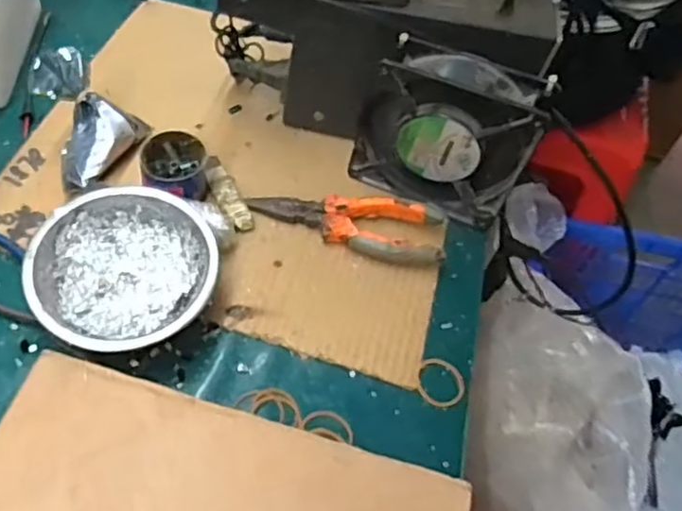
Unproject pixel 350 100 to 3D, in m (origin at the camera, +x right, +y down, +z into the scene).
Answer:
(0.004, -0.130, 0.547)

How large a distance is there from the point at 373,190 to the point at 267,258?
0.114m

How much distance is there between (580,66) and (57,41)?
0.730 m

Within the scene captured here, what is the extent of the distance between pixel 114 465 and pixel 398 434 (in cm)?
17.5

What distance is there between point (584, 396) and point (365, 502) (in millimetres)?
343

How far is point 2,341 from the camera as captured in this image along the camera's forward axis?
0.410 m

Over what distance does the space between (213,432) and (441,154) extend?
0.261m

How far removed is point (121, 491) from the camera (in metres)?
0.341

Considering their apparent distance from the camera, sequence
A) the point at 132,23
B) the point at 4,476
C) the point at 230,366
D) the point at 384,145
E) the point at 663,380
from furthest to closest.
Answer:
1. the point at 663,380
2. the point at 132,23
3. the point at 384,145
4. the point at 230,366
5. the point at 4,476

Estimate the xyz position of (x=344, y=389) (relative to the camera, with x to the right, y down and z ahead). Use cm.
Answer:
(-0.2, 8.6, 44.0)

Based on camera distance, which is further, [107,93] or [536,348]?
[536,348]

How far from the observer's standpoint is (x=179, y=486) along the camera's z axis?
349 millimetres

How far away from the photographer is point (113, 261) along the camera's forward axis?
17.70 inches

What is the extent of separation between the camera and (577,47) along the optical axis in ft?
3.197

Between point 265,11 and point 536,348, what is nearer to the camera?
point 265,11

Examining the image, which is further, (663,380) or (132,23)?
(663,380)

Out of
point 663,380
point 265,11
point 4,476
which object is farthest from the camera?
point 663,380

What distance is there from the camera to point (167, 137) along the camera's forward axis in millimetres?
493

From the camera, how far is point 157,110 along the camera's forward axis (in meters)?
0.563

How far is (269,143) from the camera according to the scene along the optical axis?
55.7cm

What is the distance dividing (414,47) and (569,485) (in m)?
0.381

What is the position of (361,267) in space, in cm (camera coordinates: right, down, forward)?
(1.1, 0.8, 50.1)

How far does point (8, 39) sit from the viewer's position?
52.7 cm
